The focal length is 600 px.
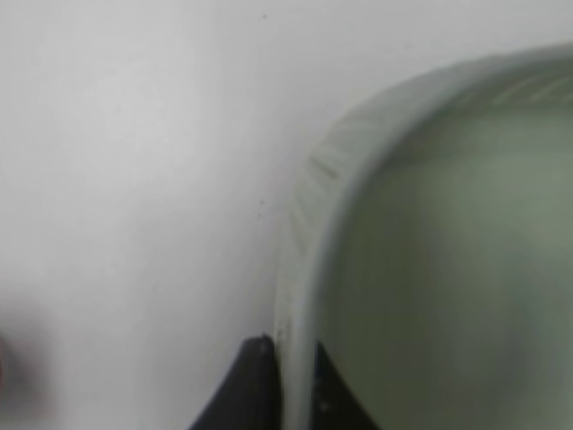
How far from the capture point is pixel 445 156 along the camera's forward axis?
0.184 metres

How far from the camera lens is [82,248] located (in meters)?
0.239

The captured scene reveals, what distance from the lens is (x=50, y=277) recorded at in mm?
239

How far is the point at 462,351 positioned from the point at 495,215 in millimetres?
44

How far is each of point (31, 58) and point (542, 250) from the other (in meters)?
0.192

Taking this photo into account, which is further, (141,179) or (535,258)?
(141,179)

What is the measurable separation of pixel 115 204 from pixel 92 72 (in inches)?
2.00

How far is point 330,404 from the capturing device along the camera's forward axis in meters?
0.091

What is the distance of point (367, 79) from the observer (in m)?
0.240

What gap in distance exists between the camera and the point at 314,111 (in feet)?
0.785

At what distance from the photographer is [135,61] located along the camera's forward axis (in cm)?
23.0

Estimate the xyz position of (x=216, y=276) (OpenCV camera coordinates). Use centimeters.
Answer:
(-2.9, 2.5, 24.6)

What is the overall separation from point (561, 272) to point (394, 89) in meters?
0.090

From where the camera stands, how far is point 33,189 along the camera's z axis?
0.766 feet

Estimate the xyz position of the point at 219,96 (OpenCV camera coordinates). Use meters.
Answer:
(-0.026, -0.046, 0.235)

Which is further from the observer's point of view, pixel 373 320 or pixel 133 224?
pixel 133 224

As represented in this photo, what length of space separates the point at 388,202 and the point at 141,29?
4.60 inches

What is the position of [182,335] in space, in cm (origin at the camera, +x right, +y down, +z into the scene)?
(-4.3, 5.0, 24.8)

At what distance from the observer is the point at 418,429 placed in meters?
0.193

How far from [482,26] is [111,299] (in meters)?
0.182
